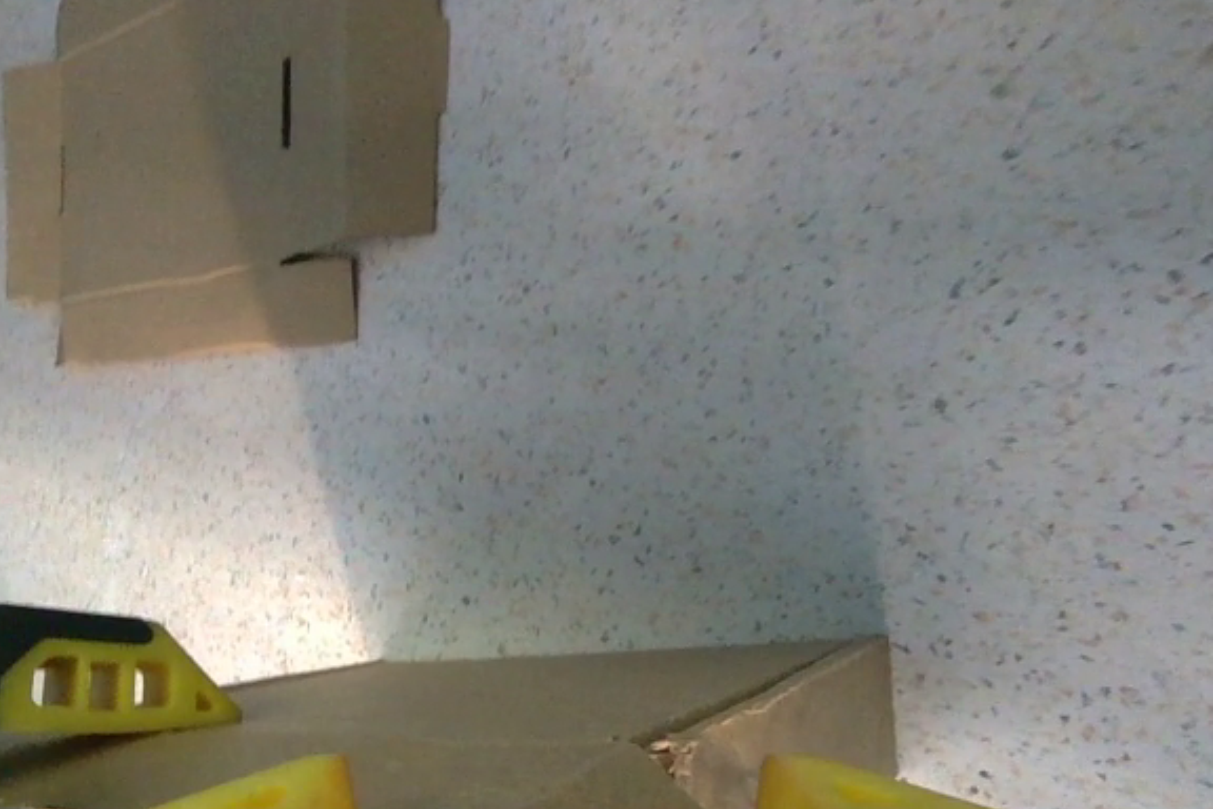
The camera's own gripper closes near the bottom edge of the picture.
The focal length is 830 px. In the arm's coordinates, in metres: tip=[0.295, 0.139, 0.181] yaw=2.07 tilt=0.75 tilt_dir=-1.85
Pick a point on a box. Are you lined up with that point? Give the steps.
Box: pixel (554, 807)
Spot straight below the gripper: (804, 671)
Error right in the image: about -0.006 m
Error up in the image: about -0.006 m
Image right, in the arm's axes = (cos(yaw), sin(yaw)) = (cos(2.07), sin(2.07)) = (-0.479, 0.878)
Image up, in the arm's axes = (-sin(yaw), cos(yaw)) = (-0.878, -0.479)
Move = error right * image right + error up * image up = -0.006 * (-0.479, 0.878) + (-0.006) * (-0.878, -0.479) = (0.008, -0.002) m
New position = tip + move = (0.295, 0.139) + (0.008, -0.002) = (0.303, 0.137) m
Length of the move = sqrt(0.008^2 + (-0.002)^2) = 0.008 m
Lined up (within 0.02 m)? 0.008 < 0.02, so yes
